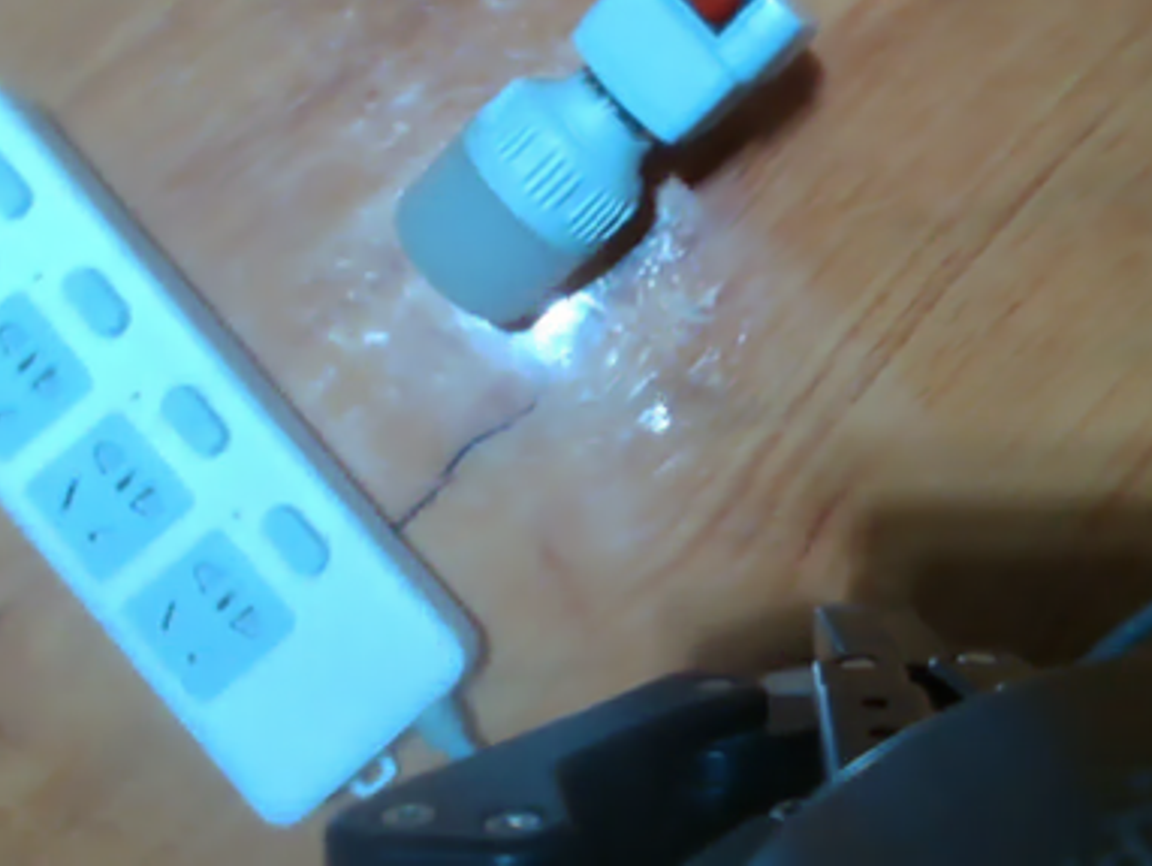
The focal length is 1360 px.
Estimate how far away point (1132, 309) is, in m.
0.40
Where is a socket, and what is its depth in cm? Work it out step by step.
Position in the image: (110, 493)
Opposite edges: (69, 448), (149, 543)
Span in the image = sqrt((149 - 69)^2 + (543 - 448)^2) = 124 px
Physical span ≈ 3.4 cm
Distance from the camera = focal length * physical span / span in the image = 1360 * 3.4 / 124 = 37.3 cm
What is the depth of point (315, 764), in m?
0.37
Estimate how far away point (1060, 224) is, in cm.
39.9
